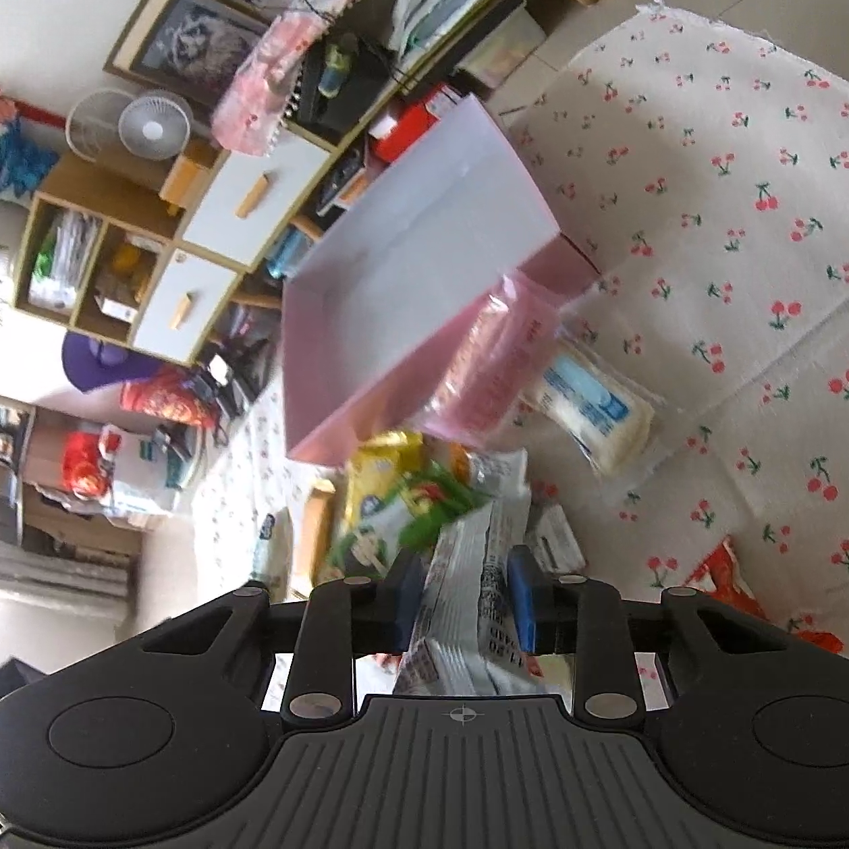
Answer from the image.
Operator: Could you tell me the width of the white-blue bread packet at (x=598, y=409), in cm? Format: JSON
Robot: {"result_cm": 3.2}
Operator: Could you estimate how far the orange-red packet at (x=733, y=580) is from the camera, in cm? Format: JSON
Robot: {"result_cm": 17.2}
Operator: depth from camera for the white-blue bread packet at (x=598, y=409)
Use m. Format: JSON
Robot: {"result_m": 0.223}
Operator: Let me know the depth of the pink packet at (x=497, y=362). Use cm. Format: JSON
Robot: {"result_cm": 24.9}
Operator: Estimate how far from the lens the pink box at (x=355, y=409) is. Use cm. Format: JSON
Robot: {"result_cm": 31.9}
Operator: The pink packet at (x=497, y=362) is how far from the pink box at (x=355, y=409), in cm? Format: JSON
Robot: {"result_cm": 11.3}
